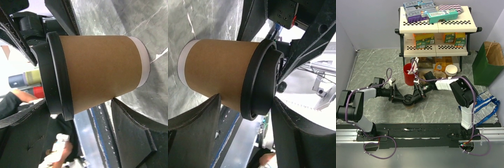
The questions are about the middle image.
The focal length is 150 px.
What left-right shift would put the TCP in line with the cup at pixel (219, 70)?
2 cm left
